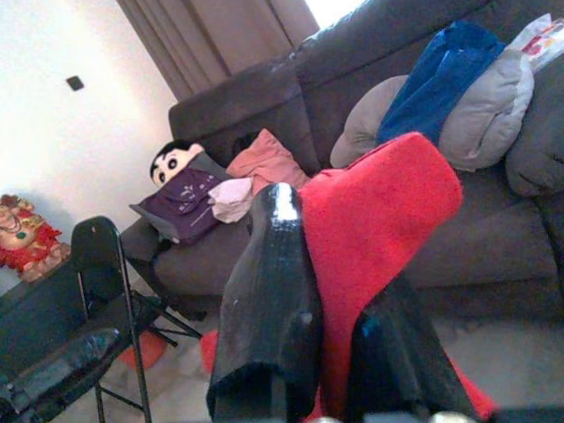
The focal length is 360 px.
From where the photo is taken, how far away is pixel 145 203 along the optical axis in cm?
122.7

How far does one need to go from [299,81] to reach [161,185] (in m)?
0.620

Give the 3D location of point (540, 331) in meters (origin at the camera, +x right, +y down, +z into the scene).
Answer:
(0.596, 0.277, 0.827)

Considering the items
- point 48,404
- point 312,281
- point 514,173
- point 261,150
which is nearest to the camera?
point 312,281

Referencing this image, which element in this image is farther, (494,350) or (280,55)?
(280,55)

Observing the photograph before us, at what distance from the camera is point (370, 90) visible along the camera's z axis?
86.8 cm

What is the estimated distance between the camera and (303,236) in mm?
66

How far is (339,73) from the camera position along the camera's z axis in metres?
0.988

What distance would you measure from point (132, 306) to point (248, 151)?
559 mm

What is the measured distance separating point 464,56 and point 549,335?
65.1cm

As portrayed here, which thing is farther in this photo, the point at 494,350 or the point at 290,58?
the point at 290,58

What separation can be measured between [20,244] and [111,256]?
669mm

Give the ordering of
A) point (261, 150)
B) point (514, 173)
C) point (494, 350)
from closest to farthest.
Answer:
1. point (514, 173)
2. point (494, 350)
3. point (261, 150)

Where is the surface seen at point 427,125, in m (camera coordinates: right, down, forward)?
(0.290, -0.174, 0.715)

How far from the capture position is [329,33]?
39.14 inches

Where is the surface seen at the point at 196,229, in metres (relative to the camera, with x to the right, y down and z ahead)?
(-0.273, 0.057, 1.130)

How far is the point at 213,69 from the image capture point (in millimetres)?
1355

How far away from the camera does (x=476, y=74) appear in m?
0.665

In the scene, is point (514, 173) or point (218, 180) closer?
point (514, 173)

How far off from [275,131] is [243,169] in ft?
0.540

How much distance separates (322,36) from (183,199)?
2.187 feet

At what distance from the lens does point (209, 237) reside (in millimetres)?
1110

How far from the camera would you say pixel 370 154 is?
0.067 metres
